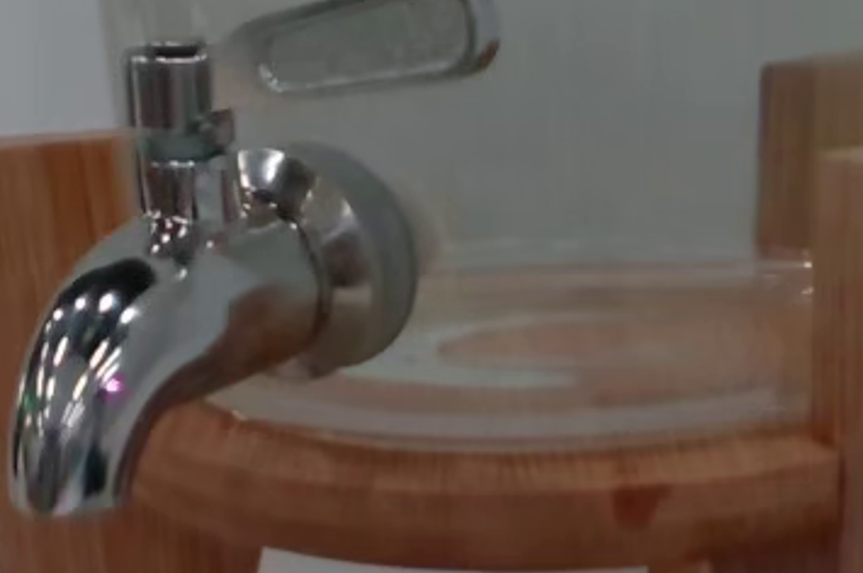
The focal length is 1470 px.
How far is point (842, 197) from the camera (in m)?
0.189
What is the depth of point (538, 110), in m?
0.199
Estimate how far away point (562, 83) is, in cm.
19.8
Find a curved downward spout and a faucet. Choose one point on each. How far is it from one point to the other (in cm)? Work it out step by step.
Curved downward spout: pixel (154, 326), depth ≈ 17.7 cm
Faucet: pixel (268, 258), depth ≈ 19.0 cm
Gap in the image plane ≈ 1.5 cm
Depth gap = 19.0 - 17.7 = 1.3 cm
Total distance = sqrt(gap in the image plane^2 + depth gap^2) = sqrt(1.5^2 + 1.3^2) = 2.0 cm
